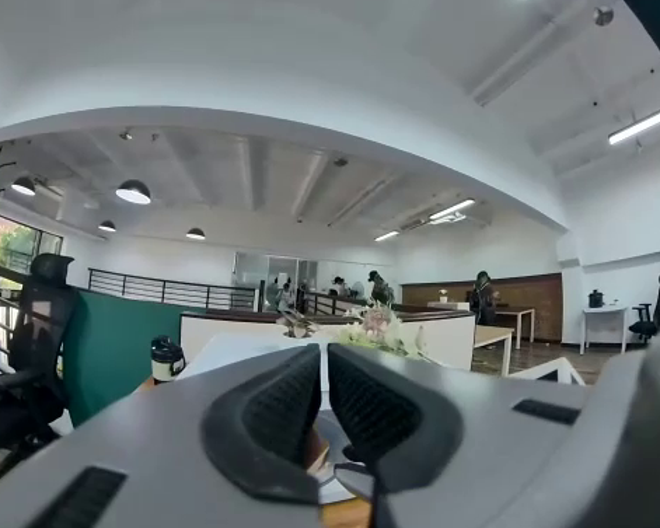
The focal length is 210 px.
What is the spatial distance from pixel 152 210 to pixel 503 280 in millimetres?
8806

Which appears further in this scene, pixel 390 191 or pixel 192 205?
pixel 192 205

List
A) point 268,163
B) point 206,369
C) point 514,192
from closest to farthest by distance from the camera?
point 206,369, point 514,192, point 268,163

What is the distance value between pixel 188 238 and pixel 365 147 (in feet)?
17.321

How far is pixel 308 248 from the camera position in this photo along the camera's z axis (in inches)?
217.59

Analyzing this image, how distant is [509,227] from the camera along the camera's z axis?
159.30 inches

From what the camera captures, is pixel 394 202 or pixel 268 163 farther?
pixel 394 202

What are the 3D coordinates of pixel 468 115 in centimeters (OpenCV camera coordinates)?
(154.8, -158.6, 176.5)

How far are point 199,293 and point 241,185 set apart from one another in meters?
2.961

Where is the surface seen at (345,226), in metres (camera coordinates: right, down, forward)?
(0.419, -1.014, 5.606)

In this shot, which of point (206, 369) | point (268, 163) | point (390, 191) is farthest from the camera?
point (390, 191)

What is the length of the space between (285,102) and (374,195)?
138.62 inches

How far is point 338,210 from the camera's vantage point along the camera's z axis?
531.6 centimetres

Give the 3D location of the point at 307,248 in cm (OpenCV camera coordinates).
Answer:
(-58.8, -40.3, 552.0)

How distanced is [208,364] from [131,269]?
639.5cm

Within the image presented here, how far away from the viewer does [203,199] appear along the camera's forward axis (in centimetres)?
470.8

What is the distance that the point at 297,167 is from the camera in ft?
12.426

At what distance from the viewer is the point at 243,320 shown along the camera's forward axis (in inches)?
34.45

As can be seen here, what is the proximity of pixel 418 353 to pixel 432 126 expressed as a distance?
6.388 ft

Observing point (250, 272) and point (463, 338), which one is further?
point (250, 272)

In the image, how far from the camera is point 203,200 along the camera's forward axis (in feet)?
15.596

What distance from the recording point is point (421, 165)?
4.934 ft

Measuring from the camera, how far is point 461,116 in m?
1.720
